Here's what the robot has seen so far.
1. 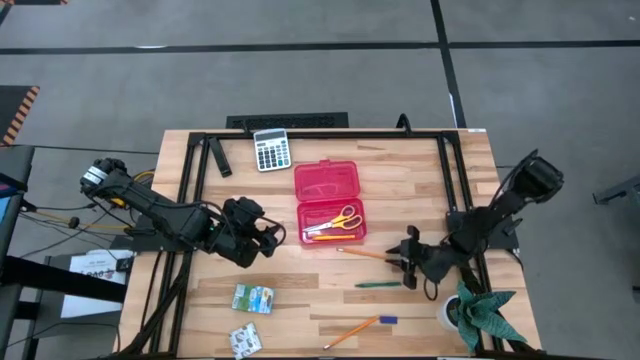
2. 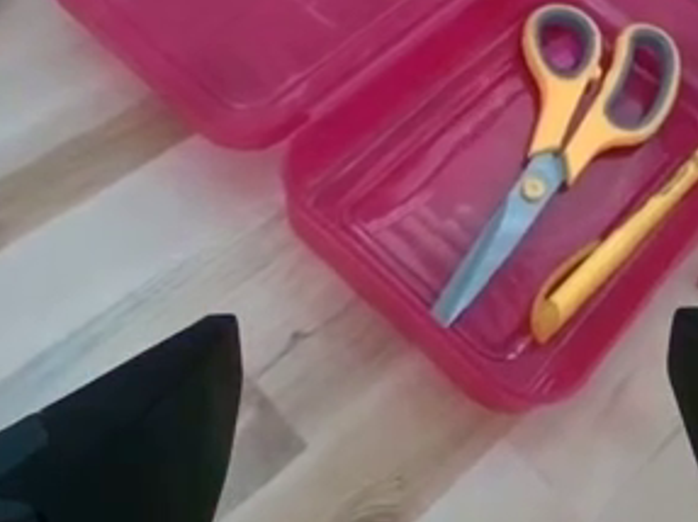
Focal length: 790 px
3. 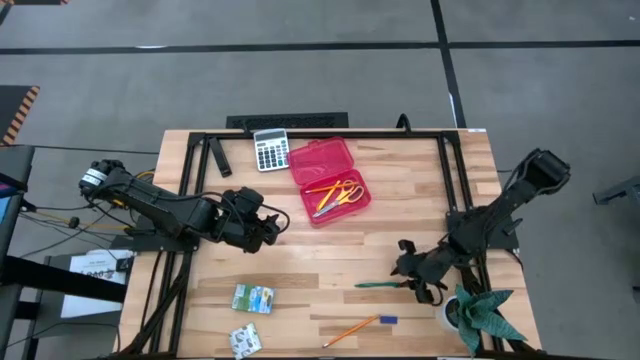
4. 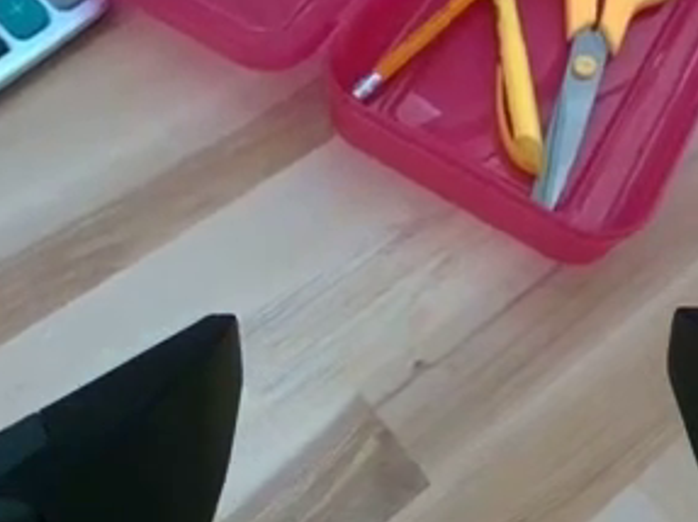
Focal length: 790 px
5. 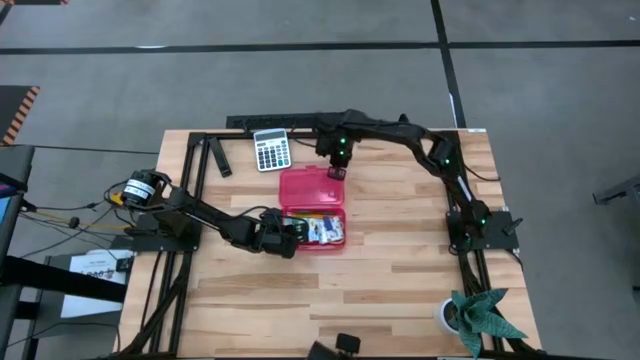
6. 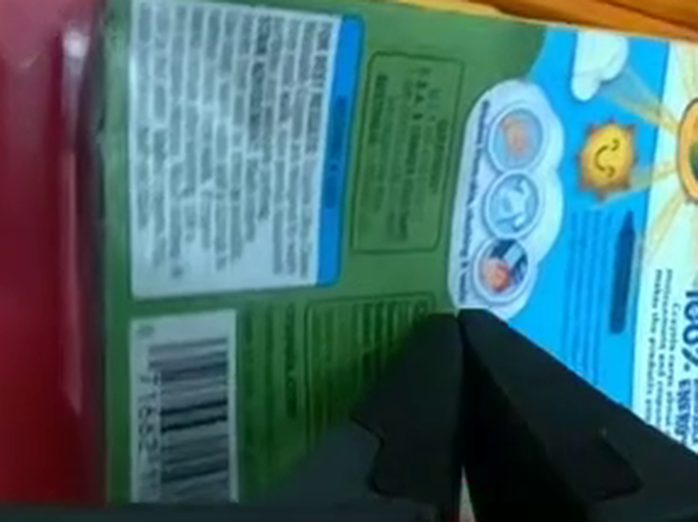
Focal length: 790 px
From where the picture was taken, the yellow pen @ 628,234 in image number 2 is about 329 mm away.
